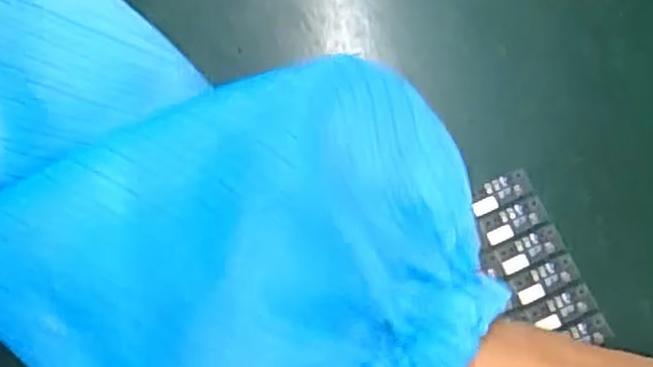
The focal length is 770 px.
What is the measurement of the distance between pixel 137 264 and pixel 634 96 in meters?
0.18

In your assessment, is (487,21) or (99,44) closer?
(99,44)

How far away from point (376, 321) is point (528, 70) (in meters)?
0.14

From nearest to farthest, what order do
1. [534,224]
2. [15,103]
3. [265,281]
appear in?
[265,281], [15,103], [534,224]

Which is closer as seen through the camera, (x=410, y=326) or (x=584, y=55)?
(x=410, y=326)

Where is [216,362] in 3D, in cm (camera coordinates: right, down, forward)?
(-2.1, 3.4, 14.6)

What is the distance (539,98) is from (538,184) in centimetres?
3.0

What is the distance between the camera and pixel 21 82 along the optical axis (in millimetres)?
176

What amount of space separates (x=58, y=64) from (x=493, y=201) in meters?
0.14

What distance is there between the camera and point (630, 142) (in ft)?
0.82

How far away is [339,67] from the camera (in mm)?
171

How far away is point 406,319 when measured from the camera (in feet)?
0.51

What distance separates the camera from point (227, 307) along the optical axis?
0.14 meters

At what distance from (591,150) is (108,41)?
0.505 ft

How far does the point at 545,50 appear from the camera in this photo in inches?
10.19

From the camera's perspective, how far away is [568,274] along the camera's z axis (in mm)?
238

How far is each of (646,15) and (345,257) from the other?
165 mm

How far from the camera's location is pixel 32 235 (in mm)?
162

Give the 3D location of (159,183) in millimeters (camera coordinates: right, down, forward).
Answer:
(-33, 0, 153)

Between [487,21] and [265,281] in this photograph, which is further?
[487,21]

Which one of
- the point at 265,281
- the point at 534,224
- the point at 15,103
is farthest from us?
the point at 534,224

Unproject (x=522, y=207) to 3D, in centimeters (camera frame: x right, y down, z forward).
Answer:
(6.2, 0.8, 24.2)

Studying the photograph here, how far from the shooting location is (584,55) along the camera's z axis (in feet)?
0.84
